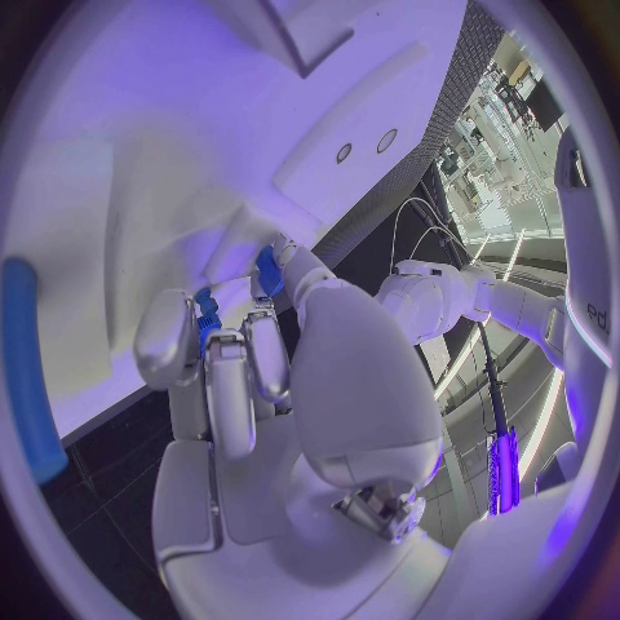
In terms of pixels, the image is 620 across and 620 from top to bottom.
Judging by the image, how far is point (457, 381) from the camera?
209.2 centimetres

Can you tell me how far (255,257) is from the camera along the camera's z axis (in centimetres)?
13.1

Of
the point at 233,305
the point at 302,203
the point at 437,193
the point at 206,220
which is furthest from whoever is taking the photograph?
the point at 437,193

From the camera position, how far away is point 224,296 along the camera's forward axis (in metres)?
0.159

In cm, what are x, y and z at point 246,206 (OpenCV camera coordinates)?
(-3.2, -4.5, 8.6)

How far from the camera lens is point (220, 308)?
6.80 inches

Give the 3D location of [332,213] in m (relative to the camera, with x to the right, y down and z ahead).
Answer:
(0.030, -0.083, 0.177)

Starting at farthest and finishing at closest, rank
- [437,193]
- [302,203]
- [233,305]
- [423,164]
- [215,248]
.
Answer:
[437,193], [423,164], [233,305], [302,203], [215,248]

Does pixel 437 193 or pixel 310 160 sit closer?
pixel 310 160

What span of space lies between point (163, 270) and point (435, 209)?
77.8 cm

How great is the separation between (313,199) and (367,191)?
0.122m

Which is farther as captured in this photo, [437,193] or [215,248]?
[437,193]

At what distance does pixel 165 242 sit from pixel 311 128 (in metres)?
0.082

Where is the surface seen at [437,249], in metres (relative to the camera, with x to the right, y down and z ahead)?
(0.501, -0.179, 0.537)

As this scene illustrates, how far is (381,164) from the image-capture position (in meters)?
0.149

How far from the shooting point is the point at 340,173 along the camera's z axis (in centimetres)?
11.6

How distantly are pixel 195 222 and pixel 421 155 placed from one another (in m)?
0.333

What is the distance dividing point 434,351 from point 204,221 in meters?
1.329

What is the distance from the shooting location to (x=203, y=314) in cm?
12.1

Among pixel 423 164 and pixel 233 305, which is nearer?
pixel 233 305

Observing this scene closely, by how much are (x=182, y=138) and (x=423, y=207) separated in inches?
29.17

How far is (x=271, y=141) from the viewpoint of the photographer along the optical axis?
0.204 feet

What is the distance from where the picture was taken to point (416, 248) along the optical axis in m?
0.581
